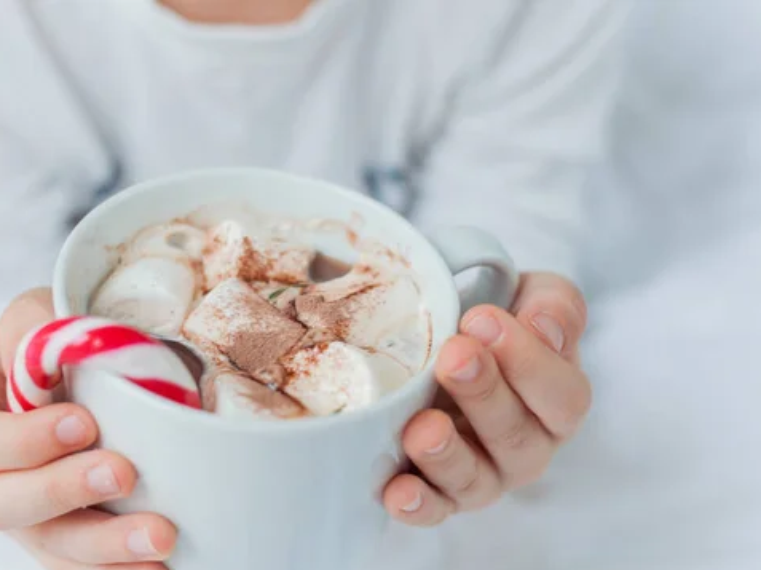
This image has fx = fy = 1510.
Query: How far into the scene is the white ceramic mug located at (259, 467), counting from the camera (centimetres)? Digits only.
Result: 31.5
Query: What's the as-the-crow-flies distance from the candy cane located at (96, 355) to point (104, 248) (centimetres)? Digits only.
Result: 5.2
Query: Quick one: depth of point (104, 248) (centimetres)? Digits only.
Result: 36.0
Query: Not the pixel distance, the real one: how far is the marshmallow located at (370, 315) from the white ceramic mug located at (259, 467) (centimetres)? Digits only.
Result: 6.0
Query: How much farther from the camera is point (519, 382) than the candy cane located at (96, 355) (centimetres)? Digits only.
Result: 6.1
Query: Work out how far point (220, 383) is from point (519, 382). In centimetres, please. Digits only.
Result: 8.6
Query: Could you estimate how far the marshmallow located at (370, 315) is from the camera (centimetres)? Digits only.
Result: 36.0
Query: Given 20 centimeters, is point (220, 383) nearer the camera than that? (yes/no)
Result: No.
